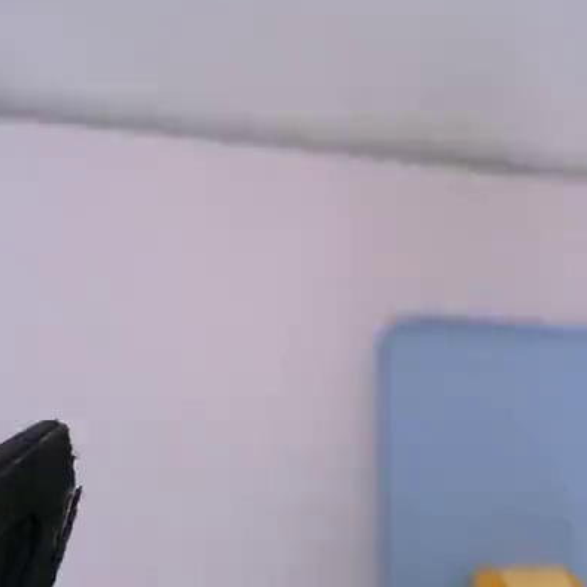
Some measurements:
<question>Say whether the blue tray at <468, 416> is left of the gripper. Answer yes or no.</question>
<answer>no</answer>
<question>How far in front of the end effector tip, along its axis, is the blue tray at <468, 416>? Answer in a sentence.</question>
<answer>Projected onto the approach axis, the distance from the fingertips to the blue tray at <468, 416> comes to 20.9 centimetres.</answer>
